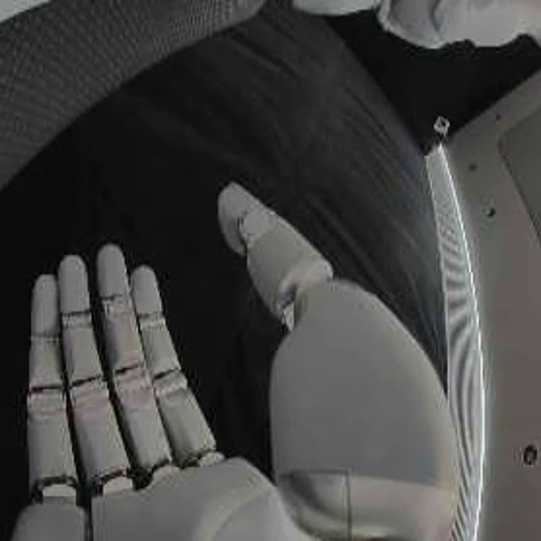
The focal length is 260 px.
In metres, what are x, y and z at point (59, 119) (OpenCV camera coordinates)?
(-0.212, -0.137, 0.203)

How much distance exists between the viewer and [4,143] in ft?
0.464

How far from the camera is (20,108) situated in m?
0.142

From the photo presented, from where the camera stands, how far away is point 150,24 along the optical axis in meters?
0.257

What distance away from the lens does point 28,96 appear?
0.144 meters

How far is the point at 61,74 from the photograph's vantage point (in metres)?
0.170

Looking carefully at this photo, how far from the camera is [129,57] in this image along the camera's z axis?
0.864 ft

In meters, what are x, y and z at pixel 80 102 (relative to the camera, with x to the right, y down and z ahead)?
(-0.201, -0.159, 0.223)

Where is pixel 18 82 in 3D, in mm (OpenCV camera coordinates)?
(-186, -129, 126)

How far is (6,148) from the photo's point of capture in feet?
0.483

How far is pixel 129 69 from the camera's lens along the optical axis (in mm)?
280

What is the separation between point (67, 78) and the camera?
18.1cm
